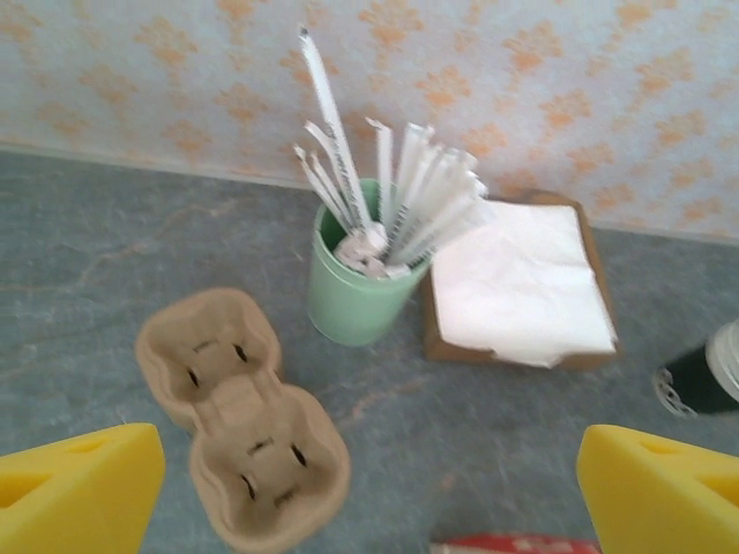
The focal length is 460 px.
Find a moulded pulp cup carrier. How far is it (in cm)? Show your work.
Pixel: (243, 416)
Endpoints: (190, 446), (304, 390)
Span in the image = sqrt((304 - 190)^2 + (446 - 390)^2) = 127 px
Real span ≈ 9.2 cm
Depth = focal length * real span / span in the image = 460 * 9.2 / 127 = 33.3 cm
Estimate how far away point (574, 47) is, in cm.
43.9
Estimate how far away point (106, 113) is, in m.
0.523
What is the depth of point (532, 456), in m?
0.478
